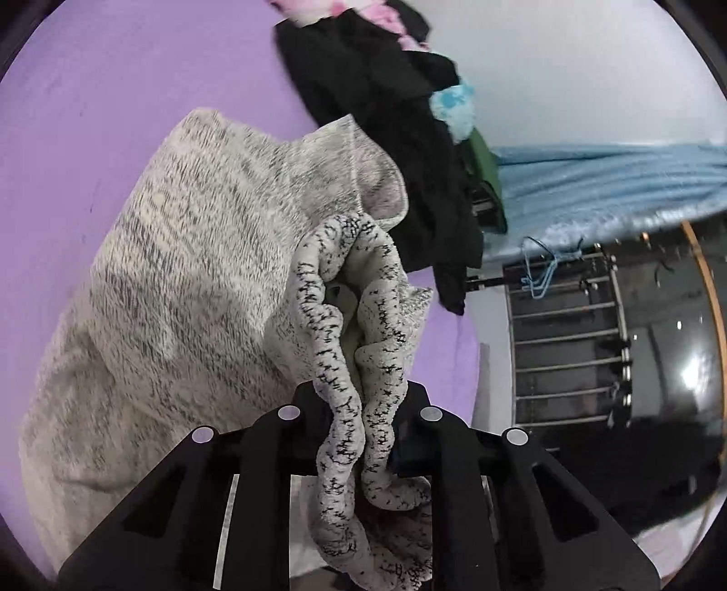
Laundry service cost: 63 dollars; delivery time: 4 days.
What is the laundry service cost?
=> The laundry service costs 63 dollars.
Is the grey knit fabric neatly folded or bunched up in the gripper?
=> It is bunched up between the gripper's fingers.
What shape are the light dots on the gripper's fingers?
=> The light dots on the gripper are round.
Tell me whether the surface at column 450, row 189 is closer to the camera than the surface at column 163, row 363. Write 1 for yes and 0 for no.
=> 0
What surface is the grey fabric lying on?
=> A plain purple surface
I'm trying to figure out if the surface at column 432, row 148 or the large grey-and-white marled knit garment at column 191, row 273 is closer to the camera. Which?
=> The large grey-and-white marled knit garment at column 191, row 273.
